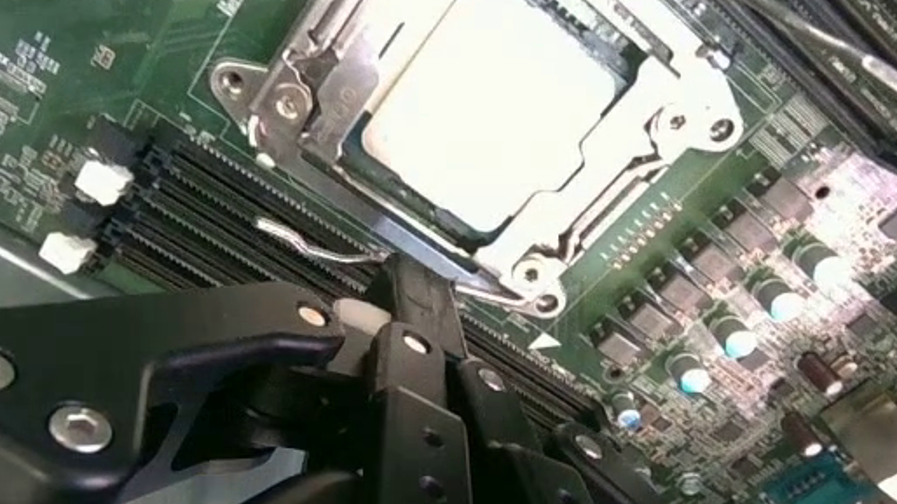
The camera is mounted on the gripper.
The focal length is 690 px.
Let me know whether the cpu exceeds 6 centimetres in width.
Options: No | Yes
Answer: No
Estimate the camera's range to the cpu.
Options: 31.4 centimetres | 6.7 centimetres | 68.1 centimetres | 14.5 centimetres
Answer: 14.5 centimetres
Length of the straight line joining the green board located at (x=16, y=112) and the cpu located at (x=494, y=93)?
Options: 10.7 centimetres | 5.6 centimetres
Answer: 10.7 centimetres
